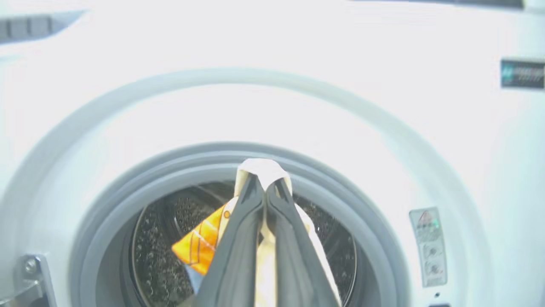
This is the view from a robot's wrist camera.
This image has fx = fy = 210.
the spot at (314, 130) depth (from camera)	0.16 meters
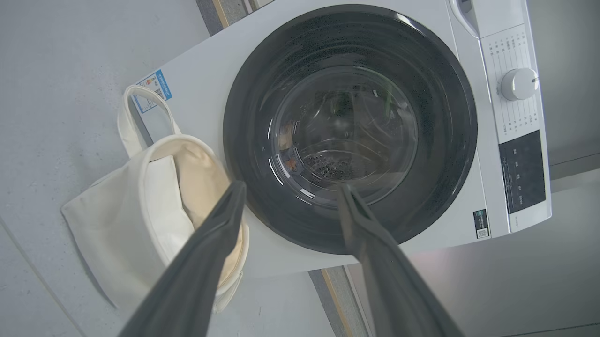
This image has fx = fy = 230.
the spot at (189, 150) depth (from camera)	0.49 meters
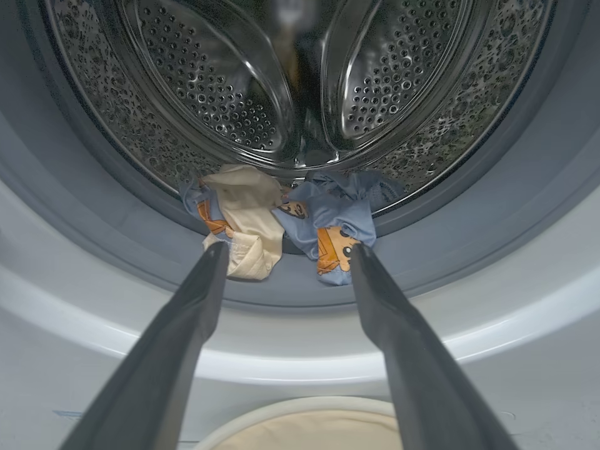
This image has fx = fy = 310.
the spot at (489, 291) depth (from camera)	0.20 meters
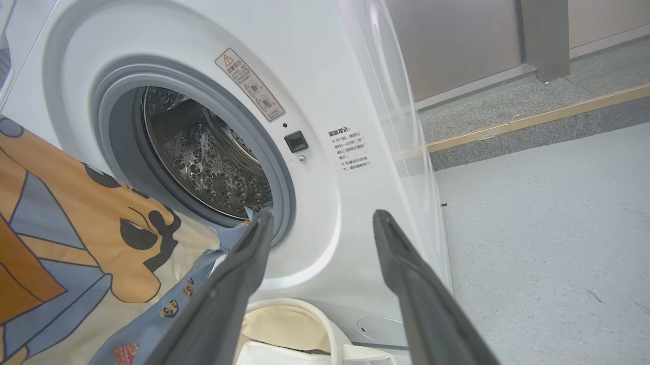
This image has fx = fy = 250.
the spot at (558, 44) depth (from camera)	0.80 meters
